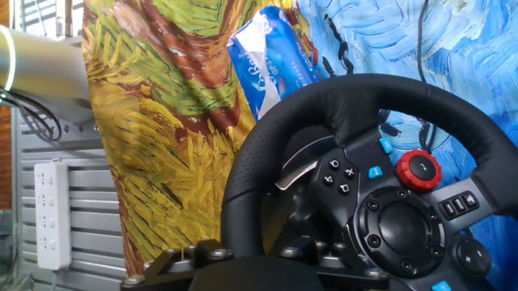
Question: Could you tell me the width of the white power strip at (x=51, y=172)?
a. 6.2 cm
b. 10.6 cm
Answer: a.

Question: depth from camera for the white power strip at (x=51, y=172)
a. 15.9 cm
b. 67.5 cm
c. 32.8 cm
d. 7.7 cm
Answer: b.

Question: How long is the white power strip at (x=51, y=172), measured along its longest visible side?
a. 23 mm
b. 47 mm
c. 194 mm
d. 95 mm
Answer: c.

